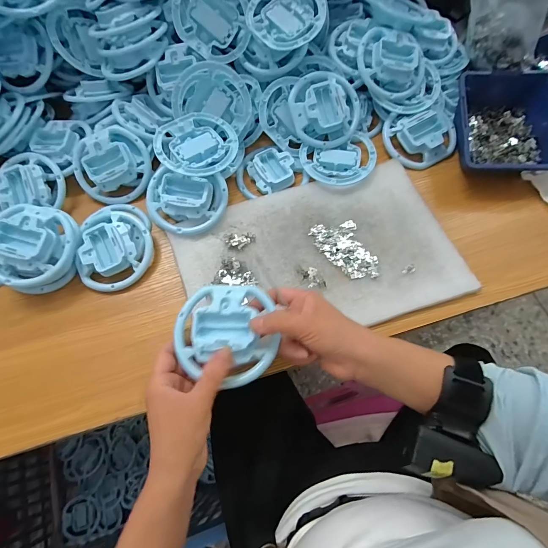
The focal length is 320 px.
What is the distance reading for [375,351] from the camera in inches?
10.90

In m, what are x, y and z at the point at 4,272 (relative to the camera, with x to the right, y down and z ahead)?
(-0.319, -0.001, 0.383)

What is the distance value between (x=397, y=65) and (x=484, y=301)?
33.1cm

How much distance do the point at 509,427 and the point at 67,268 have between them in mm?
482

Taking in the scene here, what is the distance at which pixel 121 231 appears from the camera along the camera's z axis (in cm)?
41.1

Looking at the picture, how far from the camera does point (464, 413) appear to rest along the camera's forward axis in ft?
0.840

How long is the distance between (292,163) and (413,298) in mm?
244

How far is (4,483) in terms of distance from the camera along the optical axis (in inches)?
32.03

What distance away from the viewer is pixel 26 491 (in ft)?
2.814

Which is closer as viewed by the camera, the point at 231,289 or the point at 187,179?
the point at 231,289

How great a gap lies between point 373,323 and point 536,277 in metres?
0.223

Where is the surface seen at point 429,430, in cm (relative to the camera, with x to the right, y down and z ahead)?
(12.2, 12.3, 25.5)

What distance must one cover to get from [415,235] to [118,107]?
17.46 inches

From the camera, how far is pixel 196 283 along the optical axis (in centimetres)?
40.4

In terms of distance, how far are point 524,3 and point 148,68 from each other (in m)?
0.506

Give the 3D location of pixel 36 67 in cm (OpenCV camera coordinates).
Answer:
(-33.4, -29.0, 45.5)

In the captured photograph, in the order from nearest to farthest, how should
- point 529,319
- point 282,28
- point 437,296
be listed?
point 437,296, point 282,28, point 529,319

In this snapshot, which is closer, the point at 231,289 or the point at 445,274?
the point at 231,289

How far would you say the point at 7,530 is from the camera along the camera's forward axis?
78.0cm

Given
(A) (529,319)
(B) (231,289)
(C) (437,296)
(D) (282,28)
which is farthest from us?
(A) (529,319)

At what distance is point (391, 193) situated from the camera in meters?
0.444

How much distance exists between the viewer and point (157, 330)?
1.314 ft

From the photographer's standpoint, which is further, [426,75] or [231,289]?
[426,75]
